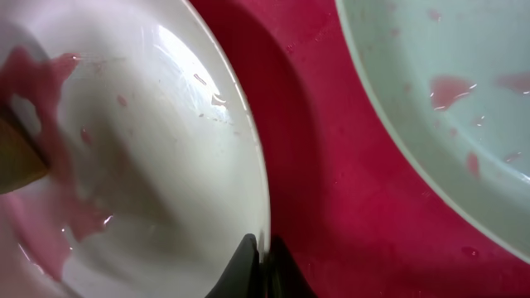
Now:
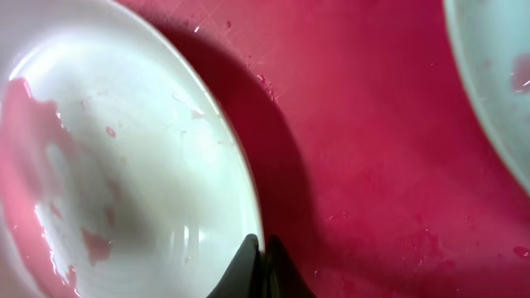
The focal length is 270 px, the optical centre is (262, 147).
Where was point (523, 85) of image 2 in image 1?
[444, 104]
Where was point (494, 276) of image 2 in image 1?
[449, 276]
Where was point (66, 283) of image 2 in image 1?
out of view
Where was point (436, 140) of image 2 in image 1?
[381, 155]
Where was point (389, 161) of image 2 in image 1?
[343, 178]
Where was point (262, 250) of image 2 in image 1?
on the gripper
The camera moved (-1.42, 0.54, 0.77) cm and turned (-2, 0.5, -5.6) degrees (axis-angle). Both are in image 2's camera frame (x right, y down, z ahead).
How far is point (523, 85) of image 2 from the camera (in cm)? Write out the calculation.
Same point in image 1: (444, 104)
Lens distortion: small
Corrected for the turn = (444, 104) rotated by (2, -0.5, 5.6) degrees = (445, 112)
Shift in x = 445 − 523 = -78 px
Pixels from centre = 445 − 262 = 183 px
Depth = (focal length × move right − pixels from centre × move ahead) / shift = (270 × (-1.42) − 183 × 0.77) / (-78) = (-383.4 − 140.91) / (-78) = -524.31 / (-78) = 6.7 cm
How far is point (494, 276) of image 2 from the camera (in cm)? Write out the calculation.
Same point in image 1: (449, 276)
Lens distortion: small
Corrected for the turn = (449, 276) rotated by (2, -0.5, 5.6) degrees = (430, 281)
Shift in x = 430 − 494 = -64 px
Pixels from centre = 430 − 262 = 168 px
Depth = (focal length × move right − pixels from centre × move ahead) / shift = (270 × (-1.42) − 168 × 0.77) / (-64) = (-383.4 − 129.36) / (-64) = -512.76 / (-64) = 8.0 cm
